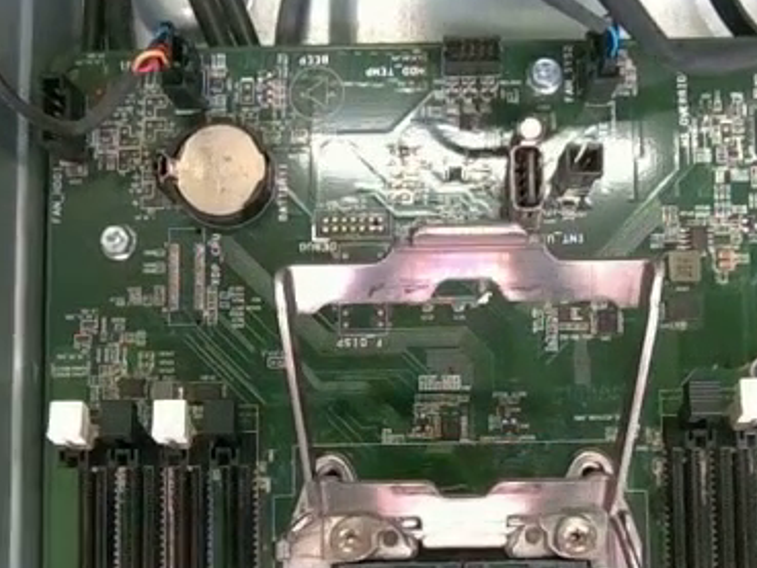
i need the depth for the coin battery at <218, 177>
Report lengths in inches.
The coin battery at <218, 177> sits about 6.8 in away.
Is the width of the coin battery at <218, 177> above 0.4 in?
Yes.
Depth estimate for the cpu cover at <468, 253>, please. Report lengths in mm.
About 175 mm.
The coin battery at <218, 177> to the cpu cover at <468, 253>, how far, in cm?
Close to 5.6 cm.
